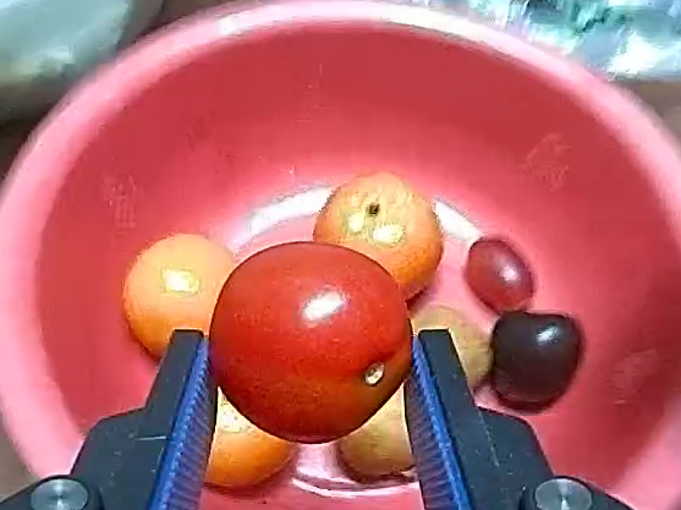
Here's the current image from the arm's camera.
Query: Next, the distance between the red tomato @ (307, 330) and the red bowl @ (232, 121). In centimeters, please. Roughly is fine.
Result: roughly 15 centimetres
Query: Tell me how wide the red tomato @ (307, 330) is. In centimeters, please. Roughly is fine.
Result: roughly 3 centimetres
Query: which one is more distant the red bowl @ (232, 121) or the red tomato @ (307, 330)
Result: the red bowl
